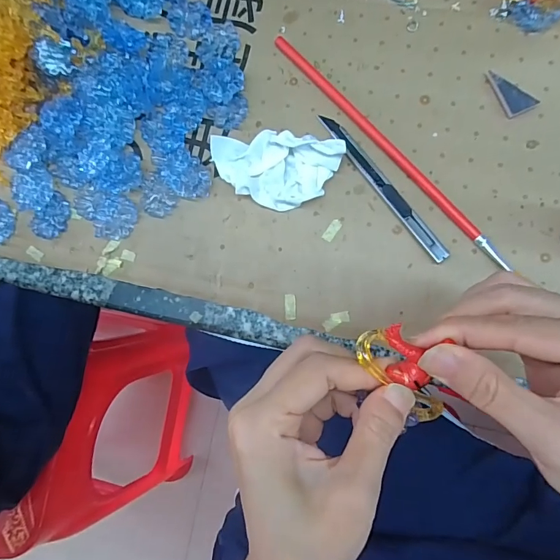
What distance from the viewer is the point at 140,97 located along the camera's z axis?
31.8 centimetres

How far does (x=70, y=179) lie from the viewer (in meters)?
0.332

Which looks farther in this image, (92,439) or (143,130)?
(92,439)

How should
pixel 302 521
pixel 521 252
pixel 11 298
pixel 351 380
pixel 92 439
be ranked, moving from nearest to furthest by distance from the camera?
1. pixel 302 521
2. pixel 351 380
3. pixel 521 252
4. pixel 11 298
5. pixel 92 439

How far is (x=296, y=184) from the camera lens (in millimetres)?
301

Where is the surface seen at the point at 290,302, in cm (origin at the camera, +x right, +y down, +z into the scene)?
(0.8, 1.7, 30.4)

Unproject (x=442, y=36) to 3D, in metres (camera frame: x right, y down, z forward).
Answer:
(0.121, -0.183, 0.307)

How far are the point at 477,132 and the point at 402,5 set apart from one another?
11.5 centimetres

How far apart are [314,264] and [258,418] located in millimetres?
152

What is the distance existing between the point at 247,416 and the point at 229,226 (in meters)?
0.174

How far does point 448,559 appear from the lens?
1.056 feet

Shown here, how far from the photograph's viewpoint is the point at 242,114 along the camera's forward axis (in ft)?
1.055

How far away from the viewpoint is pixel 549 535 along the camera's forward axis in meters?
0.337

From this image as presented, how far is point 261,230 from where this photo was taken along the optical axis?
1.020 ft

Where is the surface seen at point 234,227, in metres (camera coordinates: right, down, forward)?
(-0.034, -0.040, 0.314)

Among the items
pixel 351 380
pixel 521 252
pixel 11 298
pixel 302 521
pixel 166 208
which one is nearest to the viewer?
pixel 302 521

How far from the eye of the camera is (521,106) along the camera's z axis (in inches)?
11.34

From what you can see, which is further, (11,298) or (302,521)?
(11,298)

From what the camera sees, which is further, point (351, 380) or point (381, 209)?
point (381, 209)

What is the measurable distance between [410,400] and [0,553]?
68.1cm

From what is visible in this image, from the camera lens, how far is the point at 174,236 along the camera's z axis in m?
0.321

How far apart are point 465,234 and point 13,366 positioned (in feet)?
1.611

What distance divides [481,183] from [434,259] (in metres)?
0.066
